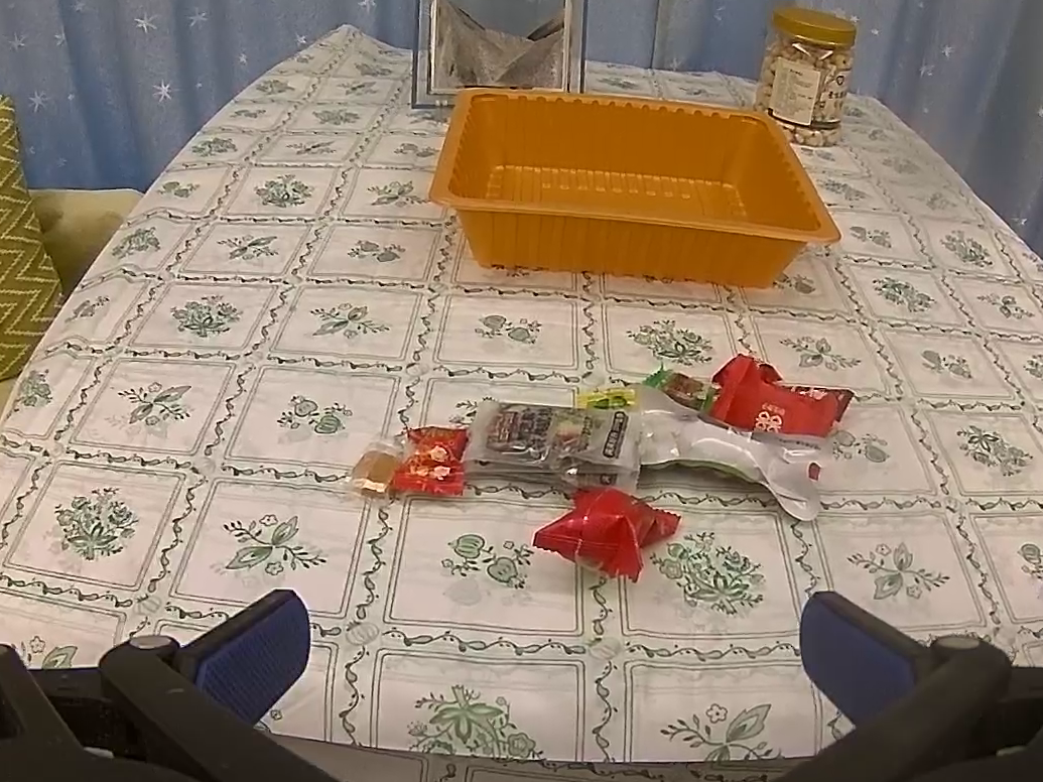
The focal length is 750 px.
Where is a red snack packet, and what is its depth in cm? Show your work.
Position in the image: (612, 525)
Opposite edges: (593, 565), (621, 491)
Span in the image = sqrt((621 - 593)**2 + (565 - 491)**2) = 79 px
Actual span ~ 3.5 cm
Depth = focal length * actual span / span in the image = 750 * 3.5 / 79 = 33.2 cm
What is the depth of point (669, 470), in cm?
38.8
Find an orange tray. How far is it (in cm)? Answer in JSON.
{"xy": [550, 179], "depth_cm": 61.9}
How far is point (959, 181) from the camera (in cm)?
72.1
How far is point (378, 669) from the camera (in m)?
0.290
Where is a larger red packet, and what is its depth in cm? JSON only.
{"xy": [752, 393], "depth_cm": 39.7}
